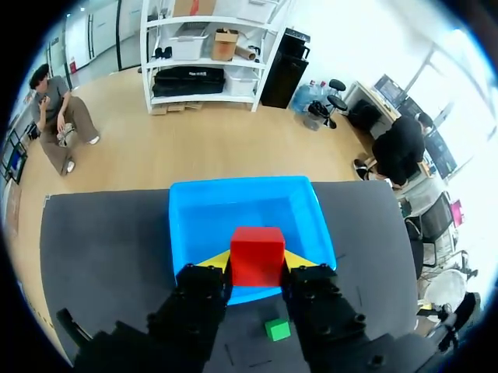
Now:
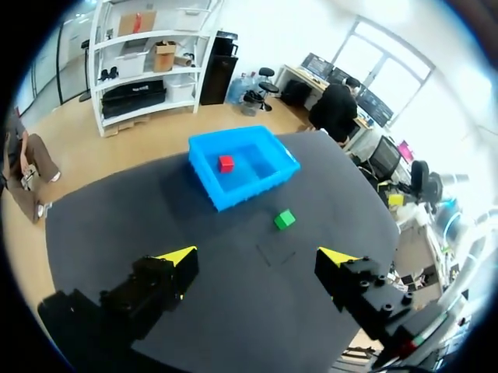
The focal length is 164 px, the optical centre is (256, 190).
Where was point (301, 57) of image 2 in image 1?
[375, 78]
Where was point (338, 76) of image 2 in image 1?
[410, 108]
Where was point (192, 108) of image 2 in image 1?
[251, 106]
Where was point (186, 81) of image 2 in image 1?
[248, 76]
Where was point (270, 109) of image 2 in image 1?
[334, 126]
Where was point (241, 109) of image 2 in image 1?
[304, 120]
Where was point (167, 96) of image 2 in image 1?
[225, 88]
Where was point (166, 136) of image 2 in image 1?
[215, 130]
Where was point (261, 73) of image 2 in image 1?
[331, 85]
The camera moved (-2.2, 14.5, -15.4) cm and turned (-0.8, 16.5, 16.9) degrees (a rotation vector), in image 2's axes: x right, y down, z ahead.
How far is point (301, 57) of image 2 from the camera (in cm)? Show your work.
Same point in image 1: (375, 78)
Lens distortion: too large to triangulate
Estimated depth: about 202.7 cm
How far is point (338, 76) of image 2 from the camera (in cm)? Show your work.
Same point in image 1: (410, 108)
Lens distortion: too large to triangulate
Estimated depth: about 196.3 cm
